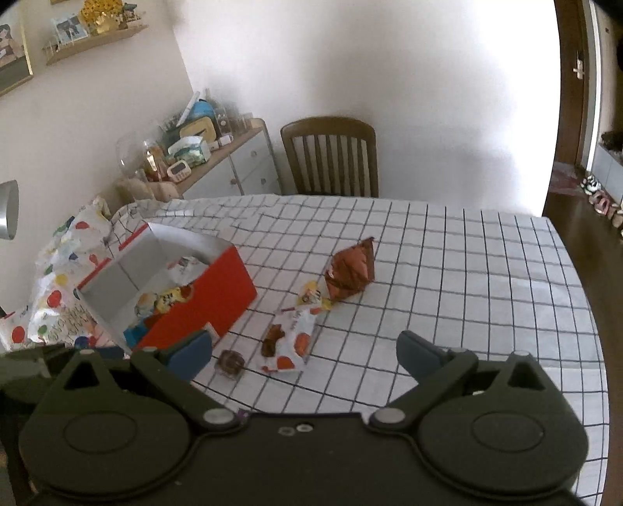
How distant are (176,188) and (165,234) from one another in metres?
0.35

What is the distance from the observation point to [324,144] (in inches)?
45.12

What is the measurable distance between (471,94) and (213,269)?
3.430ft

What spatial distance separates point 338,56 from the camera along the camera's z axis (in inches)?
34.54

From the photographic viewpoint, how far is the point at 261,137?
3.861ft

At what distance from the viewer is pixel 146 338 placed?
0.29m

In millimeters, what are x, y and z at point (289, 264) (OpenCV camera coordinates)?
(-28, -1, 494)

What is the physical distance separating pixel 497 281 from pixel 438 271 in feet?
0.32

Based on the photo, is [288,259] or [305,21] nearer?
[288,259]

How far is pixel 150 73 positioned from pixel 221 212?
861 mm

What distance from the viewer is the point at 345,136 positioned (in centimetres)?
106.4

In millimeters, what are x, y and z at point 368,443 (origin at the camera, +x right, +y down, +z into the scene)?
(12, 35, 48)

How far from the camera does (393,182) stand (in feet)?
3.88

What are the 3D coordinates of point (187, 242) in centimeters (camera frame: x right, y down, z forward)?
(-20.6, -4.0, 47.6)

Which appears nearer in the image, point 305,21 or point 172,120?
point 305,21

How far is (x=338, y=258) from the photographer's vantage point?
39.7 cm

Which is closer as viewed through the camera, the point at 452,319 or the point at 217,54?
the point at 452,319

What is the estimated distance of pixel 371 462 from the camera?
4.3cm

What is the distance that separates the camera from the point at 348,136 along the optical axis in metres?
1.04

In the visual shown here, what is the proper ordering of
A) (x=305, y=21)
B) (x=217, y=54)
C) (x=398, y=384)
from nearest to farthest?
(x=398, y=384) < (x=305, y=21) < (x=217, y=54)

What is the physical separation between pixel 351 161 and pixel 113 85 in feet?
3.36

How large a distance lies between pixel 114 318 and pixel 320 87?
1055 mm

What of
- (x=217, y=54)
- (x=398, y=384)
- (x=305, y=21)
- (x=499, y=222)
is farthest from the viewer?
(x=217, y=54)
